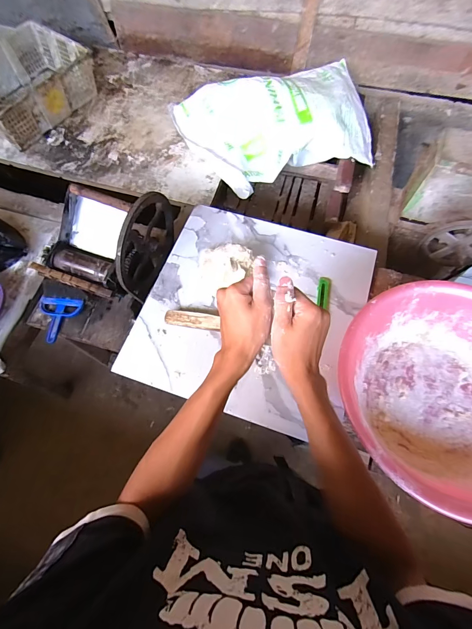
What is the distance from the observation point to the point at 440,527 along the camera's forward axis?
52.55 inches

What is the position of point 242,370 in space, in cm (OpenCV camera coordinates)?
(0.8, 7.0, 40.1)

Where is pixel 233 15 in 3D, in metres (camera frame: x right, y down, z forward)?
(-0.012, -1.257, 1.347)

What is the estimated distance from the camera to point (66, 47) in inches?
52.25

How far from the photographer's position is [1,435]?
144.0cm

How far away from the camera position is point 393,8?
123.8 cm

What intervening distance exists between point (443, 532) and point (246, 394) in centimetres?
129.3

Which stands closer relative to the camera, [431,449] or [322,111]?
[431,449]

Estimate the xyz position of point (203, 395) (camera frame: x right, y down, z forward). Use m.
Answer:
(-0.040, 0.100, 0.395)

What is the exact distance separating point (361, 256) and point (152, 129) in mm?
1048

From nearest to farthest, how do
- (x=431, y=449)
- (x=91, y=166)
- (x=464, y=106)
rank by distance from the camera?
(x=431, y=449), (x=91, y=166), (x=464, y=106)

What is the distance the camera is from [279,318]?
394 mm

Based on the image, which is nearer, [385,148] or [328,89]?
[328,89]

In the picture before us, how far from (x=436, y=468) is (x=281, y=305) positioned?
0.491 m

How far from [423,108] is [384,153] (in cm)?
43.0

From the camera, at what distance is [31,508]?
1388mm

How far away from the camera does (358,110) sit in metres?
1.188

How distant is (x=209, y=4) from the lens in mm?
1330

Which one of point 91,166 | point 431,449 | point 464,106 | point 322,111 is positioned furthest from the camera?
point 464,106

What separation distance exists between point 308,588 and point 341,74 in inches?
60.40

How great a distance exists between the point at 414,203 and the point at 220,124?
0.708m

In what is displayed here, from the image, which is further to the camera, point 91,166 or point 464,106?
point 464,106

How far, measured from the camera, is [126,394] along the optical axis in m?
1.498
